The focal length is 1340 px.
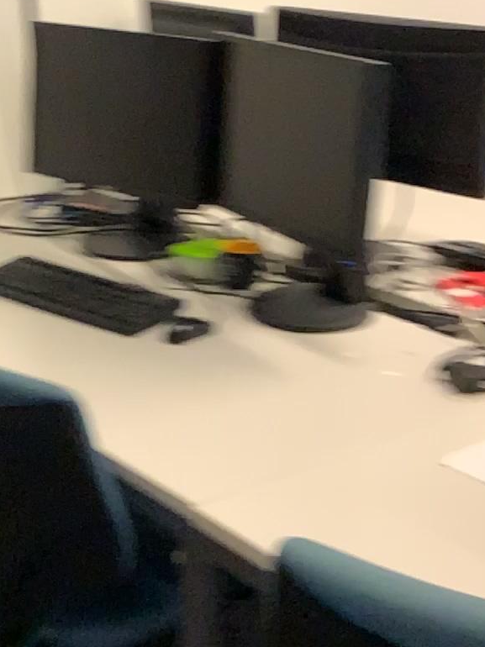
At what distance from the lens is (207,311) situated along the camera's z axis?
2.61 m

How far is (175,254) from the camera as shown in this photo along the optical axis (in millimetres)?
2882

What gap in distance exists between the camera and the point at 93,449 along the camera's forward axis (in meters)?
2.03

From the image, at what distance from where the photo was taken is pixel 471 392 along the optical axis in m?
2.30

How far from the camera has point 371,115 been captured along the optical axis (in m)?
2.37

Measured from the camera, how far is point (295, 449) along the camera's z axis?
2.08 meters

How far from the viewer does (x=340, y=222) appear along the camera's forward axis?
2464mm

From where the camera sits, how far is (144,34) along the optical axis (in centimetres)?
300

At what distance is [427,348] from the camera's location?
2484mm
